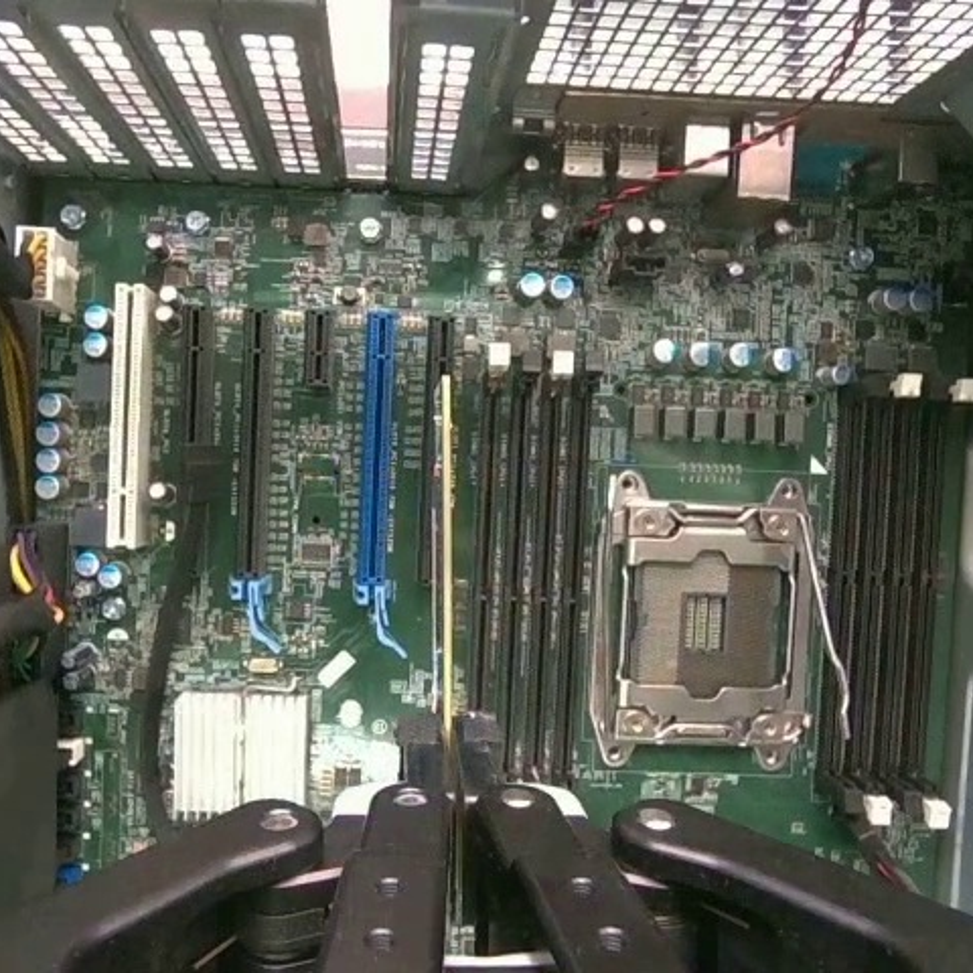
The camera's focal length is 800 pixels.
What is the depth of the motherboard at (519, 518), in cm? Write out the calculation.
True size ≈ 31.9 cm
Edge pixels: (39, 507), (955, 529)
Size in the image = √((955 - 39)² + (529 - 507)²) = 916 px
Distance from the camera = focal length × true size / size in the image = 800 × 31.9 / 916 = 27.9 cm
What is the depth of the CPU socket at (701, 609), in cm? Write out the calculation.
True size ≈ 8.3 cm
Edge pixels: (698, 745), (704, 504)
Size in the image = √((704 - 698)² + (745 - 504)²) = 241 px
Distance from the camera = focal length × true size / size in the image = 800 × 8.3 / 241 = 27.6 cm
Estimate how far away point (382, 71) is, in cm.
19.0
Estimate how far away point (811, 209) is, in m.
0.276
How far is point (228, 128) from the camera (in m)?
0.226
